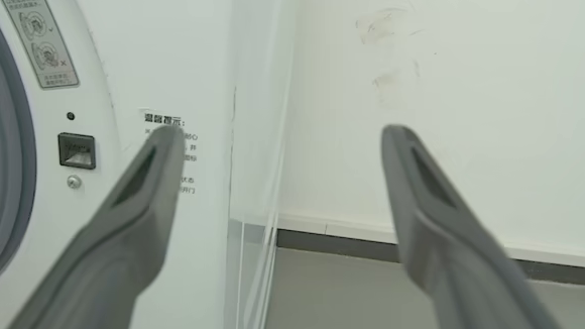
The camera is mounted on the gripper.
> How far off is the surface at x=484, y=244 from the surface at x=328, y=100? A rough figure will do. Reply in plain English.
The Euclidean distance from the surface at x=328, y=100 to the surface at x=484, y=244 measures 85 cm.
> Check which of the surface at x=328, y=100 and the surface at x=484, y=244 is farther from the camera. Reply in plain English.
In this photo, of the surface at x=328, y=100 and the surface at x=484, y=244, the more distant one is the surface at x=328, y=100.
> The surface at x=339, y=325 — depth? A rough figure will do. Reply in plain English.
In this image, the depth of the surface at x=339, y=325 is roughly 87 cm.
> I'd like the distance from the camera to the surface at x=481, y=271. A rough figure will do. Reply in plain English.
The camera is separated from the surface at x=481, y=271 by 8 cm.
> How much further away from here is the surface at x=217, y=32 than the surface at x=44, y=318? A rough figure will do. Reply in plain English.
Measured from the camera, the surface at x=217, y=32 sits behind the surface at x=44, y=318 by 18 cm.
